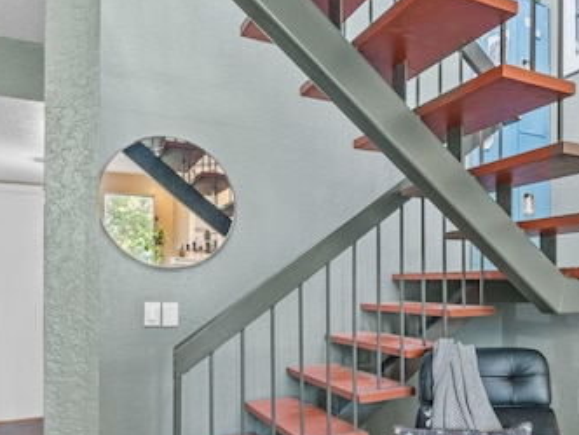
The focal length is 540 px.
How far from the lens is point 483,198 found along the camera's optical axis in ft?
6.04

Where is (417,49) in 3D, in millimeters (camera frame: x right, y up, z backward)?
(415, 528, -1733)

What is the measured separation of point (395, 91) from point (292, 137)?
1.68 meters

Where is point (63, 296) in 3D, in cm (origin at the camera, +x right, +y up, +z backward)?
(-47, -17, -122)

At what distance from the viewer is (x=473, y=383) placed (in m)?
2.27

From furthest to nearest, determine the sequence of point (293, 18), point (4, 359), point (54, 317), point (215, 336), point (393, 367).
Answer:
point (4, 359) → point (393, 367) → point (215, 336) → point (293, 18) → point (54, 317)

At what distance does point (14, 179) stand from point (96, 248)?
4278 millimetres

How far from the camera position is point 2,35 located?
312 centimetres

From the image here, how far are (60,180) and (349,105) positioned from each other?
844mm

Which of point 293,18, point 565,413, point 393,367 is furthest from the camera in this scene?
point 565,413

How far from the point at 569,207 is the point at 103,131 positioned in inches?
118

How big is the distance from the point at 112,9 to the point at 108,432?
7.38 ft

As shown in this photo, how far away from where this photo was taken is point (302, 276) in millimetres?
2398

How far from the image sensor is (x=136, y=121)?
3.12 m

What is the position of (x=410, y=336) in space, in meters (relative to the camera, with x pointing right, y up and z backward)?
(0.72, -0.71, -3.08)

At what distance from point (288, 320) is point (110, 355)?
1.00 meters

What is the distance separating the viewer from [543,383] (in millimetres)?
2363

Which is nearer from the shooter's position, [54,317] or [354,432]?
[54,317]

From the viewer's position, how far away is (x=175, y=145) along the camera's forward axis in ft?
10.4

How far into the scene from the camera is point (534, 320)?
3.70 m

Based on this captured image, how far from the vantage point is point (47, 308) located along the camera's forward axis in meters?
1.22

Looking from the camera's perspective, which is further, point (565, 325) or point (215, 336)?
point (565, 325)
